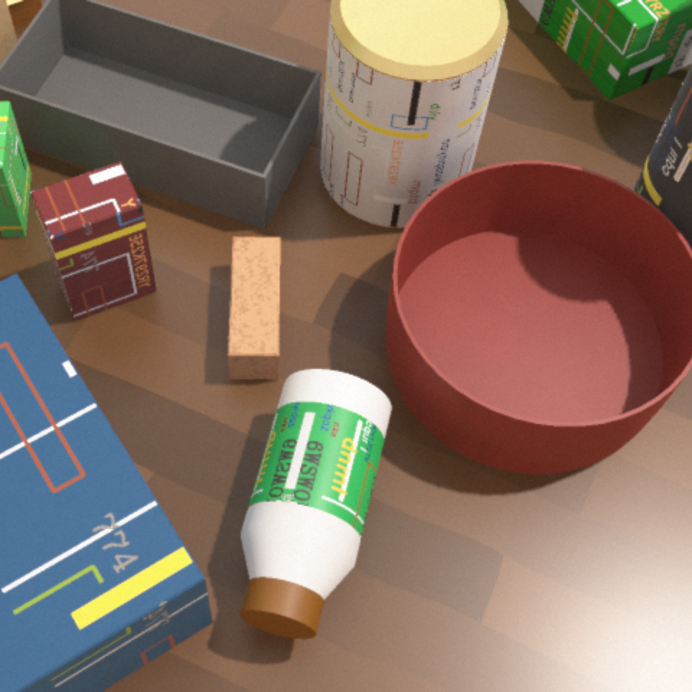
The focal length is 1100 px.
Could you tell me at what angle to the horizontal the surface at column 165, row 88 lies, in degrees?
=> 0 degrees
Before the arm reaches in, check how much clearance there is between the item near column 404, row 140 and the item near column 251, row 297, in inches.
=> 1.7 inches
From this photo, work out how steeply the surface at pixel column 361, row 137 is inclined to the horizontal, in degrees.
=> 90 degrees
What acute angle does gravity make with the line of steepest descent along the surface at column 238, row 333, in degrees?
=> 89 degrees
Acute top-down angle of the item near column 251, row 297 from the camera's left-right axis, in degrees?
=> 89 degrees
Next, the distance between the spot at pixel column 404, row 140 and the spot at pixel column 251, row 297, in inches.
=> 3.7 inches
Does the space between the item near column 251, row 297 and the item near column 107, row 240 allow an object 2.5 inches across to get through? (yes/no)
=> no
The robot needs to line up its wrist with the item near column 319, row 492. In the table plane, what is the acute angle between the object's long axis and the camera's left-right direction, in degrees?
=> 77 degrees
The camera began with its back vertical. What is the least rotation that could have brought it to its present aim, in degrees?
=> 61 degrees
